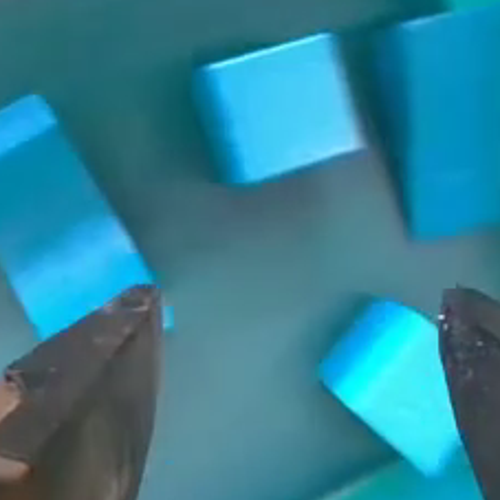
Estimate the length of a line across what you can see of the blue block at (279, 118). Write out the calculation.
True size ~ 2.9 cm
Edge pixels: (261, 52), (294, 171)
Size in pixels = sqrt((294 - 261)**2 + (171 - 52)**2) = 123 px
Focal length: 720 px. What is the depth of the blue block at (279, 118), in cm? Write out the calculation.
Distance from the camera = focal length * true size / size in pixels = 720 * 2.9 / 123 = 17.0 cm
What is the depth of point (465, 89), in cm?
18.7
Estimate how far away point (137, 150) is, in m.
0.19
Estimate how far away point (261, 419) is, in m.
0.20
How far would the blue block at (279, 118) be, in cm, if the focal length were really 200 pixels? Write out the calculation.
Distance from the camera = focal length * true size / size in pixels = 200 * 2.9 / 123 = 4.7 cm
